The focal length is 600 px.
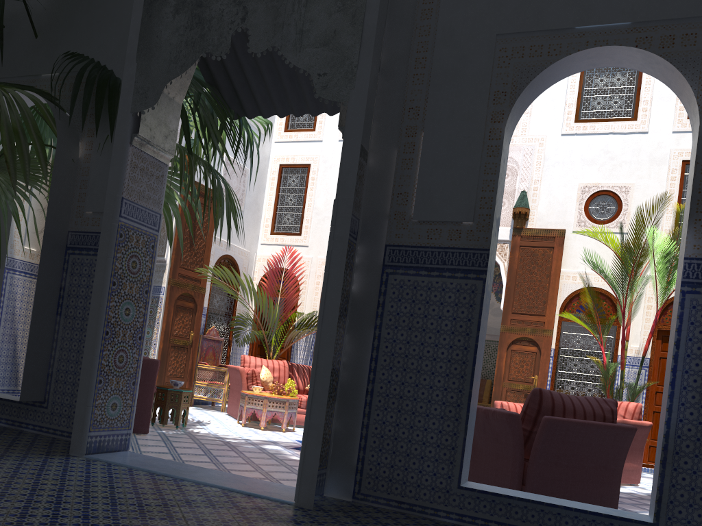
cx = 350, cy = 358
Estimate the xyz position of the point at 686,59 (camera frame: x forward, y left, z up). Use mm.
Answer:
(2199, -1229, 1094)

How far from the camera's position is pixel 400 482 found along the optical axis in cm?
248

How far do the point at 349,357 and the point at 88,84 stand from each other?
6.73 feet

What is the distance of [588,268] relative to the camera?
663 cm

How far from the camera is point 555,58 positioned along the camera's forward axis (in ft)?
7.78

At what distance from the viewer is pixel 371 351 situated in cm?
256

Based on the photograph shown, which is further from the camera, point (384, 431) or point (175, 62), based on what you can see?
point (175, 62)

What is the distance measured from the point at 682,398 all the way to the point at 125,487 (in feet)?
6.76

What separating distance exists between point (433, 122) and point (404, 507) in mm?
1613

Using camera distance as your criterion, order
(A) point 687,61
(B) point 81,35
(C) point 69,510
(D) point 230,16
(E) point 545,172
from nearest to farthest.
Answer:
1. (C) point 69,510
2. (A) point 687,61
3. (D) point 230,16
4. (B) point 81,35
5. (E) point 545,172

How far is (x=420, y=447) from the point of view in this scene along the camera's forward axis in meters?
2.46

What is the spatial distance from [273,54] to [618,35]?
1.82 m

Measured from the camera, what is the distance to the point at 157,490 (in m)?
2.29

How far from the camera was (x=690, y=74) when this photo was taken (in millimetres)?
2191

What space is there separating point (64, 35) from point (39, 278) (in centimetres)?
141

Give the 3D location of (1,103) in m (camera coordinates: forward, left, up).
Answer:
(3.11, 1.81, 1.32)

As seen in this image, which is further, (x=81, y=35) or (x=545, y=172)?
(x=545, y=172)

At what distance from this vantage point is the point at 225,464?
11.6ft

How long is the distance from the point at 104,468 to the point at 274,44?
1930mm

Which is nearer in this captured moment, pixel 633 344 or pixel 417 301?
pixel 417 301

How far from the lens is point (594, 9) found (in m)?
2.32

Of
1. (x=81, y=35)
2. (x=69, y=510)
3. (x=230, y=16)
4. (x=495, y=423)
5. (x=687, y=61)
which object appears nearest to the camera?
(x=69, y=510)

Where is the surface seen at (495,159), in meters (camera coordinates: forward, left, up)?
(2.43, -0.59, 0.80)
